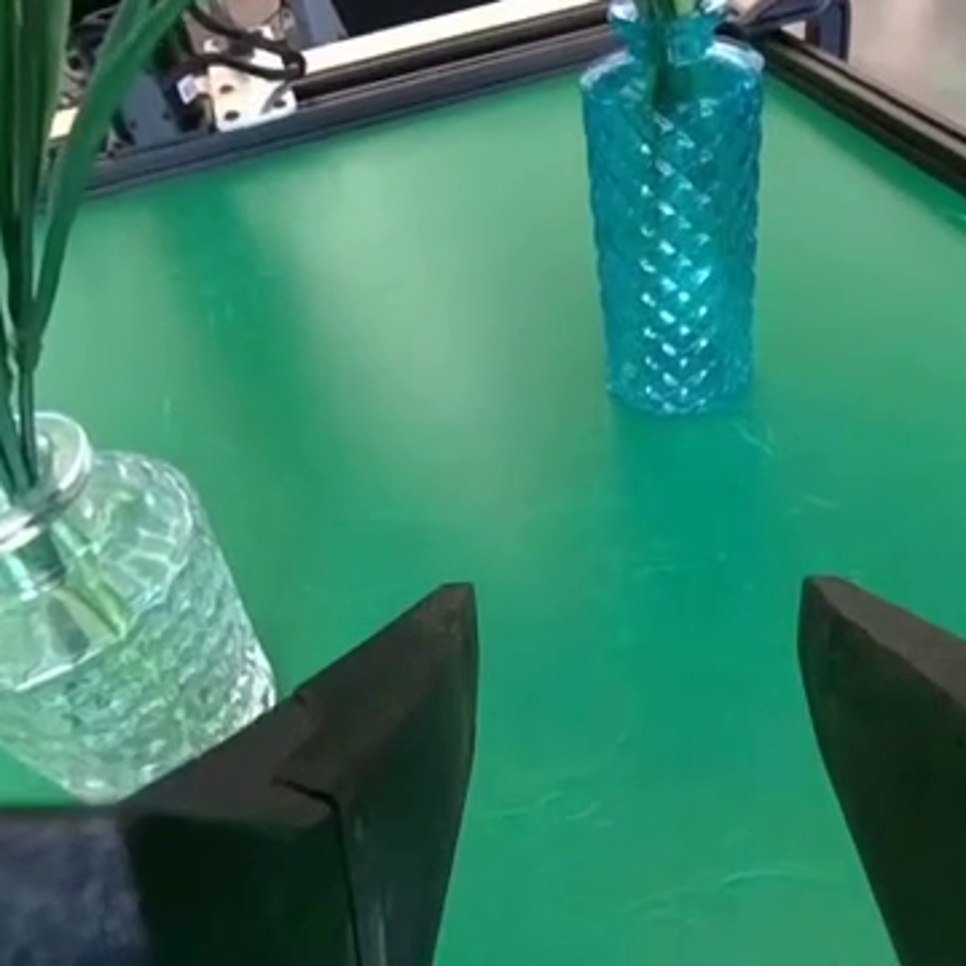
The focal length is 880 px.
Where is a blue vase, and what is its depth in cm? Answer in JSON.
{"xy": [672, 89], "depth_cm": 24.0}
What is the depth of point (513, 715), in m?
0.239
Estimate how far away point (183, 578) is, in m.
0.199
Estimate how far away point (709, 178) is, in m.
0.254
